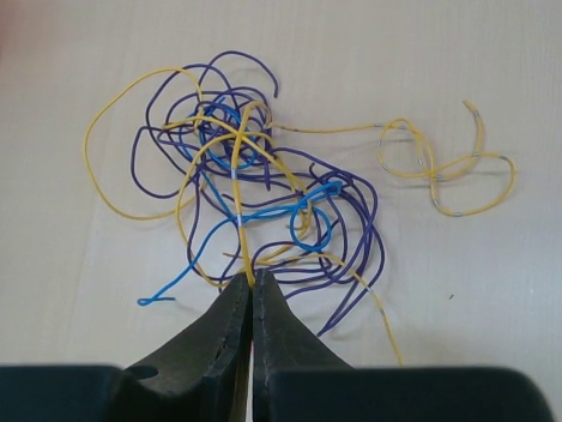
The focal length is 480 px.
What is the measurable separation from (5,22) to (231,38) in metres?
0.24

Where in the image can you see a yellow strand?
[237,204]

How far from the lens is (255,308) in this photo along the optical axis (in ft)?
0.36

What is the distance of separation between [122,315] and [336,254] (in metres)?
0.15

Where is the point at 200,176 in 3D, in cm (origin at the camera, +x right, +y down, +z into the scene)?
(-5.2, -2.2, 30.8)

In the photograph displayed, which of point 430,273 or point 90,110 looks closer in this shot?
point 430,273

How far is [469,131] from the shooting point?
25.7cm

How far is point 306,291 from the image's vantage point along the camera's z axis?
0.27 meters

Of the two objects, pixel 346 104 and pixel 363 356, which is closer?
pixel 363 356

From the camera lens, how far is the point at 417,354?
23.8 centimetres

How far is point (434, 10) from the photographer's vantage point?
0.922ft

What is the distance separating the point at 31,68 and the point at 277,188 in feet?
0.85

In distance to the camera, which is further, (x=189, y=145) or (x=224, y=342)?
(x=189, y=145)

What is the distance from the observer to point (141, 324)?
0.30m

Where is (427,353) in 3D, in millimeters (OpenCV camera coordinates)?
(73, 71, 237)

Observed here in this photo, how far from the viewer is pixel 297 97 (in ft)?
0.98

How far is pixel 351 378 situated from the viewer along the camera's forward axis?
0.03m

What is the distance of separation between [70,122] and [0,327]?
162mm
